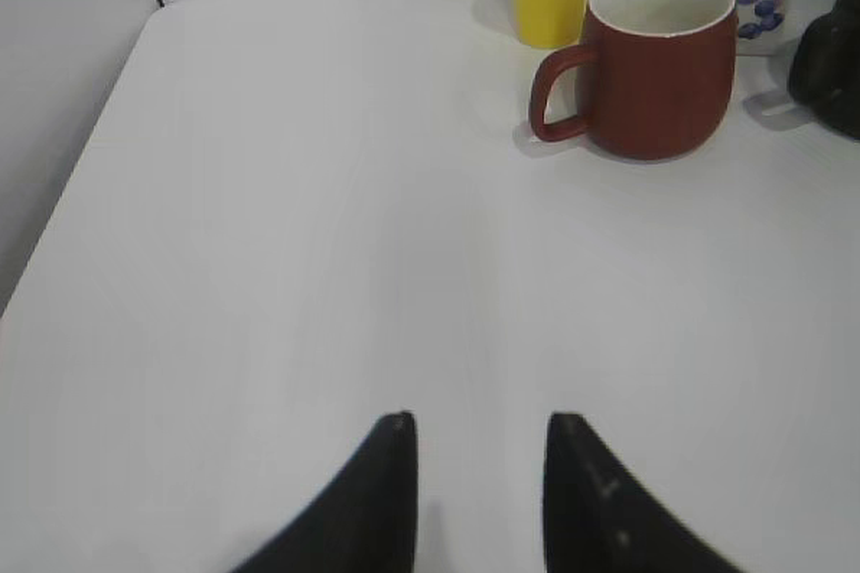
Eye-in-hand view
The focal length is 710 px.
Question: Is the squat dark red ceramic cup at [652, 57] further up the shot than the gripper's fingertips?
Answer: yes

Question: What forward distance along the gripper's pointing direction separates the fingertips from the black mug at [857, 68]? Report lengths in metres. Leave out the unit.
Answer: 0.302

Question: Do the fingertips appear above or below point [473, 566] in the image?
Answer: above

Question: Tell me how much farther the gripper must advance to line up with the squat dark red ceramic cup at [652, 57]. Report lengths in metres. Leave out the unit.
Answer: 0.281

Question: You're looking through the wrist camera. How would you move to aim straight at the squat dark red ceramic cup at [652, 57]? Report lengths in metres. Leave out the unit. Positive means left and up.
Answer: -0.093, +0.049

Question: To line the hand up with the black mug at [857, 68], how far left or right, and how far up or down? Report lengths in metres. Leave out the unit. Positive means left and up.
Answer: -0.208, +0.041

